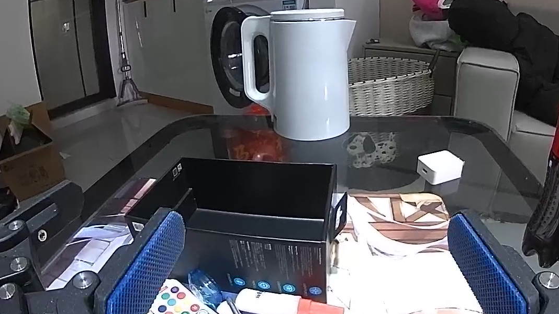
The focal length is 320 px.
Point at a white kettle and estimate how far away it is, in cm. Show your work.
Location: (308, 103)
Endpoints: (297, 10), (302, 140)
Size in pixels = √((302 - 297)² + (140 - 10)²) = 130 px
Actual size ≈ 22.4 cm
Depth = focal length · actual size / size in pixels = 320 · 22.4 / 130 = 55.1 cm
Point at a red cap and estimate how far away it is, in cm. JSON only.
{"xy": [311, 311], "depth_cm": 21.5}
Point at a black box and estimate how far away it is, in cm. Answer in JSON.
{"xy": [261, 223], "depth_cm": 33.4}
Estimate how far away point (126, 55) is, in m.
2.261
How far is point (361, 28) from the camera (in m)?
1.490
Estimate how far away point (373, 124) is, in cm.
62.8
